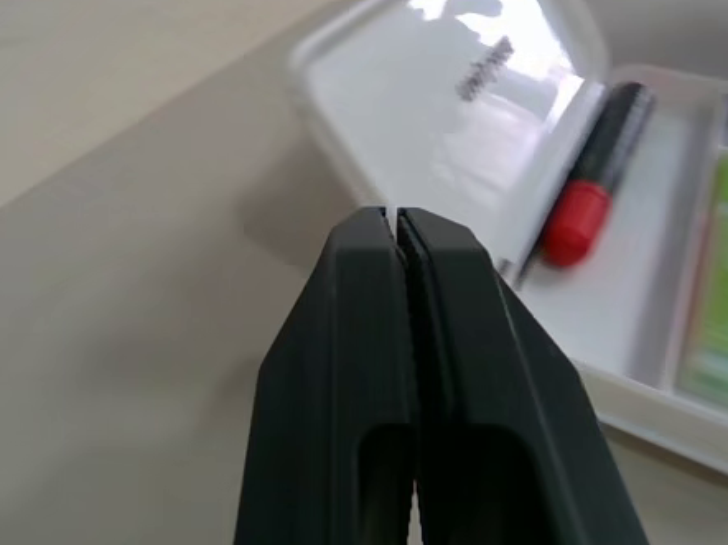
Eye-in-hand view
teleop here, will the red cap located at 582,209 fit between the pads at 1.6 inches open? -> Yes
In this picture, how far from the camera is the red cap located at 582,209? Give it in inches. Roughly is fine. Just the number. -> 9
